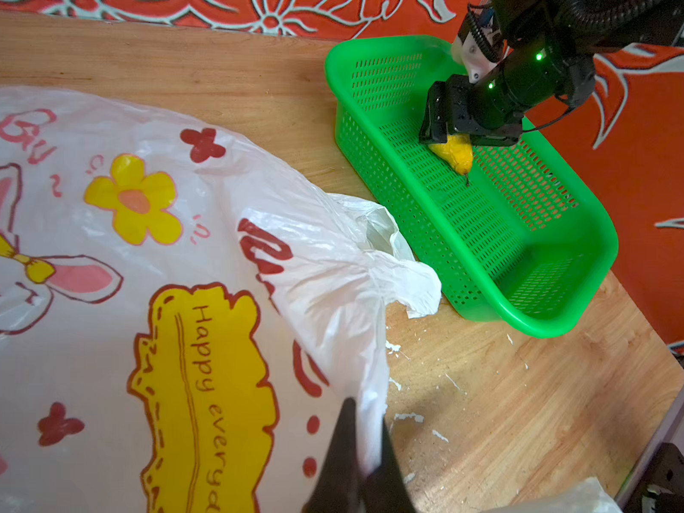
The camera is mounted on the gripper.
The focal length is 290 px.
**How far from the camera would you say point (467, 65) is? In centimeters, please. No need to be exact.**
34 centimeters.

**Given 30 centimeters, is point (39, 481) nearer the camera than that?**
Yes.

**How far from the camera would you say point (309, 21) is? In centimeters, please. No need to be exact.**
47 centimeters.

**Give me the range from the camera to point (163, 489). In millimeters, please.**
183 millimeters.

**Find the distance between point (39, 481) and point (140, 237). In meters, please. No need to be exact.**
0.14 meters.

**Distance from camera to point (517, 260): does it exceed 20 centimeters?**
Yes.

